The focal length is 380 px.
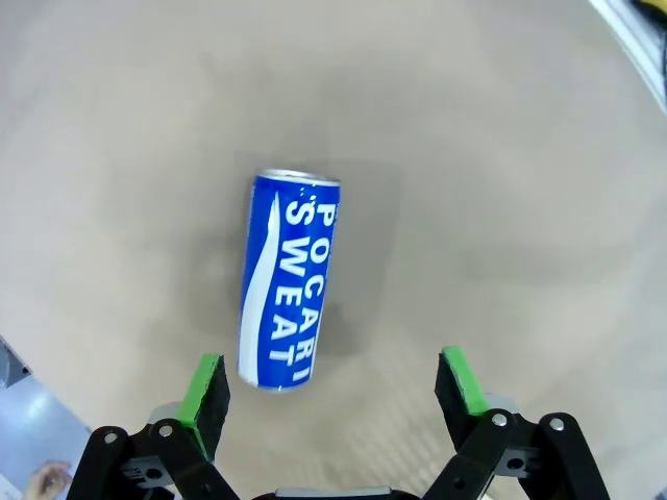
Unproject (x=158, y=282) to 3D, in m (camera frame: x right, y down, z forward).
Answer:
(-0.130, 0.019, 0.264)

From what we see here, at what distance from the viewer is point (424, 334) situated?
0.872 ft

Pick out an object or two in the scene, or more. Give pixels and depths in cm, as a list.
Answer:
- can [283,282]: 20.7 cm

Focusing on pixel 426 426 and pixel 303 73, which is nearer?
pixel 303 73

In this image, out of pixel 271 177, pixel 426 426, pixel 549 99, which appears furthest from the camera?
pixel 426 426

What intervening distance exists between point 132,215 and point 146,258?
0.034m

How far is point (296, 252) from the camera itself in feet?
0.667

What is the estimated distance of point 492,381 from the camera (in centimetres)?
27.6

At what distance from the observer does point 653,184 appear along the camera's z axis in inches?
8.88

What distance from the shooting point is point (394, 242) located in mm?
249

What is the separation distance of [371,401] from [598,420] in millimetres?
242

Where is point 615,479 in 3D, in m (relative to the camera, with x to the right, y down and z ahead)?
(0.358, 0.281, 0.317)

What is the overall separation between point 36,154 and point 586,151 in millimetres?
432

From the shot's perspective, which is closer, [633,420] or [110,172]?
[110,172]

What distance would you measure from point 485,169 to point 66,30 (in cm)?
34.2

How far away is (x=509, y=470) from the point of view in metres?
0.088

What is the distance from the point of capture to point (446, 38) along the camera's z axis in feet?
0.690

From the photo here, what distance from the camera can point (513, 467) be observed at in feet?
0.290
